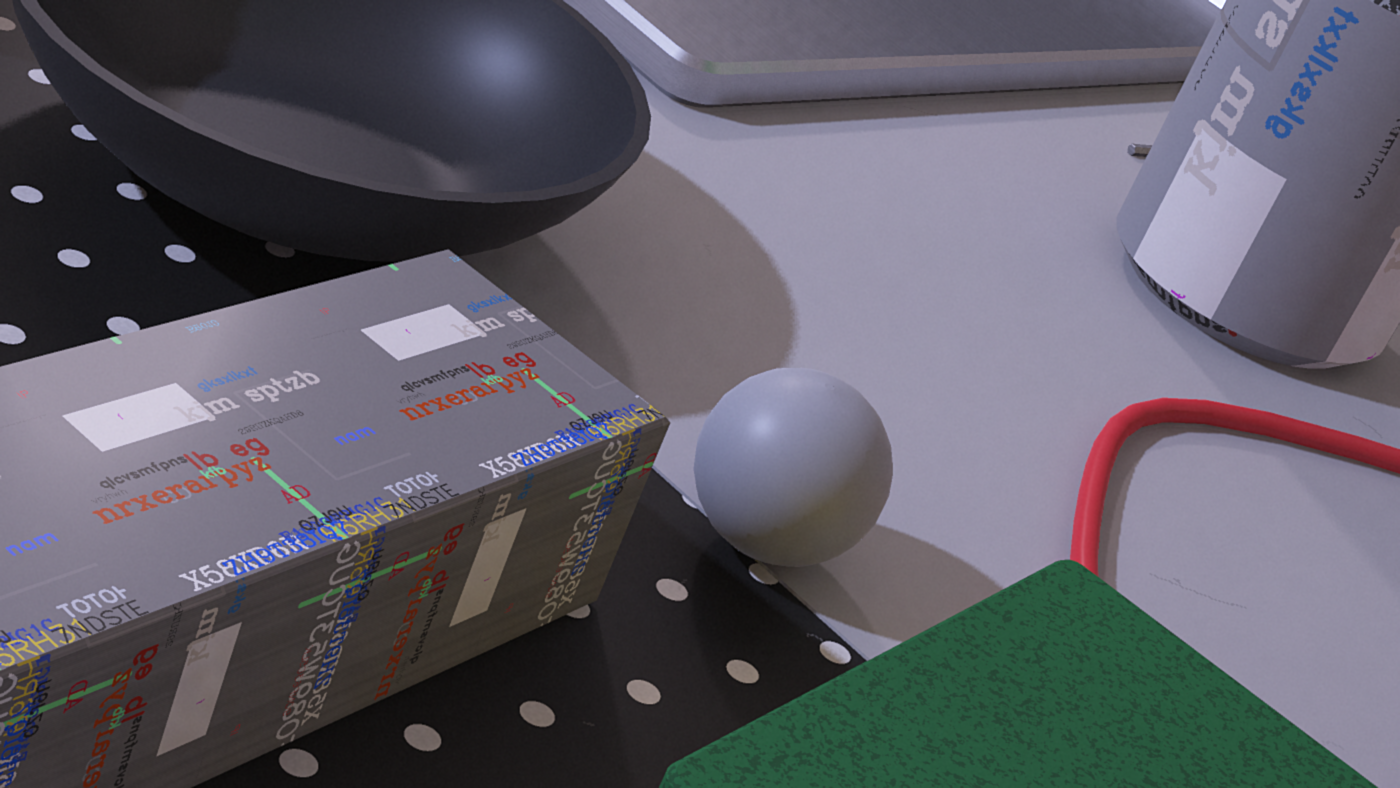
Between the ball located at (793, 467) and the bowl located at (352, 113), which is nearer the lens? the ball
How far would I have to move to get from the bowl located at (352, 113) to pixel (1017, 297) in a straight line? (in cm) about 15.2 centimeters
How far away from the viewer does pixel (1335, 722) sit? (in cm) about 42.9 centimeters
